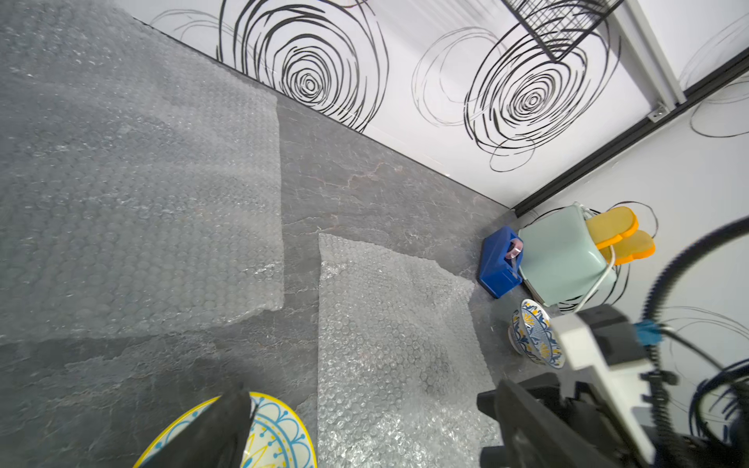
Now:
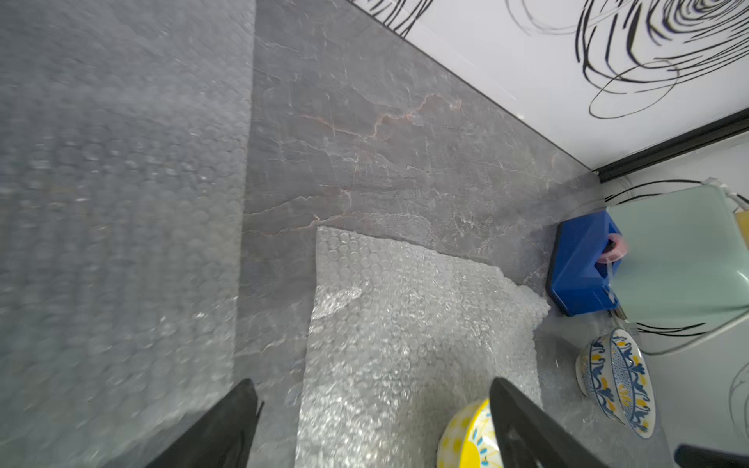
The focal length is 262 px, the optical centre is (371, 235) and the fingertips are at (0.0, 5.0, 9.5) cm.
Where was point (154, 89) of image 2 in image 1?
[235, 165]
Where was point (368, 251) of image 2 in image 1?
[349, 246]
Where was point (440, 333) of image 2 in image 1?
[398, 294]
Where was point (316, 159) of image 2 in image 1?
[316, 198]
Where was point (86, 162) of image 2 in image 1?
[210, 197]
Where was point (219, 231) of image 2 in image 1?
[270, 231]
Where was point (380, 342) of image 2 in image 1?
[362, 294]
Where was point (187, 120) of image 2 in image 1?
[252, 178]
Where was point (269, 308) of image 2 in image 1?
[298, 272]
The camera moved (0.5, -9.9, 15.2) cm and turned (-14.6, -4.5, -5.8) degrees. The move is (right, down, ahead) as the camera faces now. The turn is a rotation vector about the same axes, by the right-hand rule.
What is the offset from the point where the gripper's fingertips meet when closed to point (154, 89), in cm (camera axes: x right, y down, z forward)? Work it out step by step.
Same point in image 1: (235, 165)
Lens distortion: small
Corrected for the turn = (235, 165) rotated by (14.6, 4.5, 5.8) degrees = (258, 77)
Disparity in x = 258 - 154 = 104 px
Pixels from centre = 258 - 371 = -113 px
Depth = (focal length * move right - pixels from centre * move ahead) / disparity = (262 * 0.5 - (-113) * 15.2) / 104 = (131 - (-1717.6)) / 104 = 1848.6 / 104 = 17.8 cm
Right of the camera ~ -14.8 cm
Down from the camera ~ -9.4 cm
Offset = (right, down, depth) - fingertips = (-14.8, -9.4, 17.8) - (0.0, 5.0, 9.5) = (-14.8, -14.4, 8.3) cm
If I closed now, would that point be between the fingertips? no
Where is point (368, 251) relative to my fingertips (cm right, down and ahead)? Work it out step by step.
Same point in image 1: (349, 246)
Lens distortion: small
Corrected for the turn = (349, 246) rotated by (14.6, 4.5, 5.8) degrees = (372, 177)
Disparity in y = 177 - 251 = -74 px
Pixels from centre = 177 - 235 = -58 px
Depth = (focal length * move down - pixels from centre * move ahead) / disparity = (262 * (-9.9) - (-58) * 15.2) / (-74) = (-2593.8 - (-881.6)) / (-74) = -1712.2 / (-74) = 23.1 cm
Right of the camera = (x - centre x) * depth / focal length = (368 - 371) * 23.1 / 262 = -0.3 cm
Down from the camera = (y - centre y) * depth / focal length = (251 - 235) * 23.1 / 262 = 1.4 cm
Offset = (right, down, depth) - fingertips = (-0.3, 1.4, 23.1) - (0.0, 5.0, 9.5) = (-0.3, -3.6, 13.6) cm
If I closed now, would that point be between the fingertips? no
